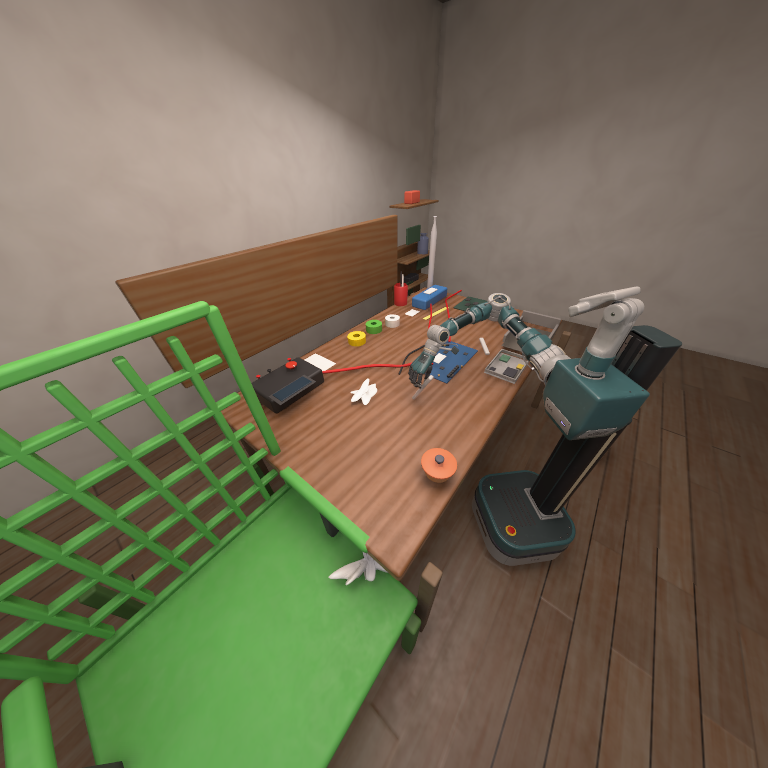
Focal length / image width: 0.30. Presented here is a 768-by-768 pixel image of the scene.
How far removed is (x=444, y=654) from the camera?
1154mm

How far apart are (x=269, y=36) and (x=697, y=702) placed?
4.02m

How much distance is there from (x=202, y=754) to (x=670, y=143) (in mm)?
4380

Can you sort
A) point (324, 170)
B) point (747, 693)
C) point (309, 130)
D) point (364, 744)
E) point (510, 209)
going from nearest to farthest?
point (364, 744), point (747, 693), point (309, 130), point (324, 170), point (510, 209)

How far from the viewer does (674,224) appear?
247.4cm

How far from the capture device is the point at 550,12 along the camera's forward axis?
230.4 centimetres

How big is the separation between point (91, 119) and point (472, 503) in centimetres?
282.2

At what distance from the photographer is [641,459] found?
6.078 ft

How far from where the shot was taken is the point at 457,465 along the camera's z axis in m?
1.01

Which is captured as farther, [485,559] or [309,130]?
[309,130]

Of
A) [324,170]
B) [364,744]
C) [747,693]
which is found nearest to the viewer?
[364,744]

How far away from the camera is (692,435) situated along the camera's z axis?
78.52 inches

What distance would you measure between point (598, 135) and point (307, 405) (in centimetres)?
353.1

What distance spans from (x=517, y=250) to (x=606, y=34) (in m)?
1.66

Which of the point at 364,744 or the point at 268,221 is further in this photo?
the point at 268,221

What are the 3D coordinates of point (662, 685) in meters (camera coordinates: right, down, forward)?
(1.096, 1.186, 1.069)

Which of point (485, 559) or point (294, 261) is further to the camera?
point (294, 261)

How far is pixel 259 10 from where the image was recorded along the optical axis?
1669 mm

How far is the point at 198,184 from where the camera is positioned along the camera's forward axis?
1755 mm

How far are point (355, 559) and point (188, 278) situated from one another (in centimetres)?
139.2

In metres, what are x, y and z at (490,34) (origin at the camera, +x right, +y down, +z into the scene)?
(1.011, -3.319, 2.580)

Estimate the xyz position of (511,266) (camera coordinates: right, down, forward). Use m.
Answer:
(1.637, -1.508, 3.488)

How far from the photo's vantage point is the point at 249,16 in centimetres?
164.5
